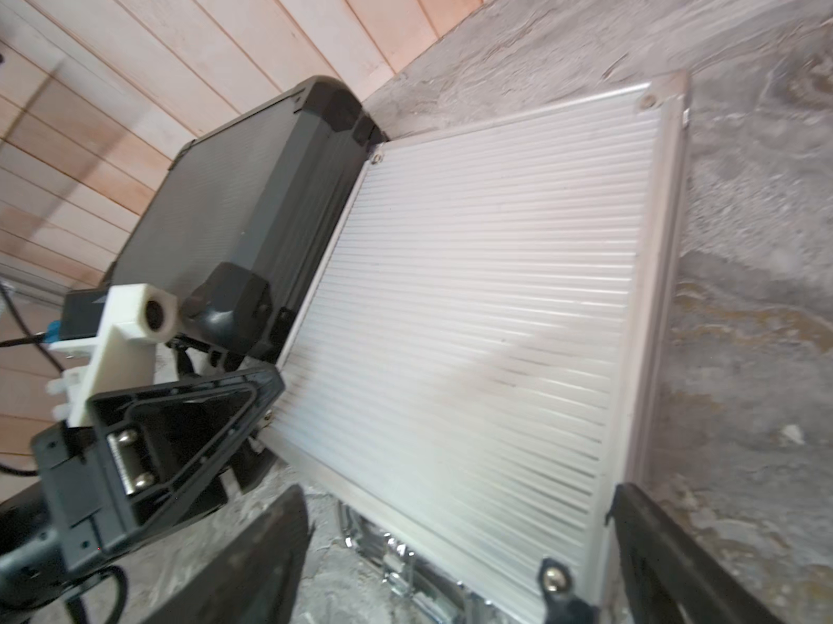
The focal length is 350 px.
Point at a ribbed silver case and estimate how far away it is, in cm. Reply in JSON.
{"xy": [468, 362], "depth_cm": 15.8}
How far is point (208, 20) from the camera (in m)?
0.411
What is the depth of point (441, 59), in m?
0.405
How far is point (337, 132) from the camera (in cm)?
27.8
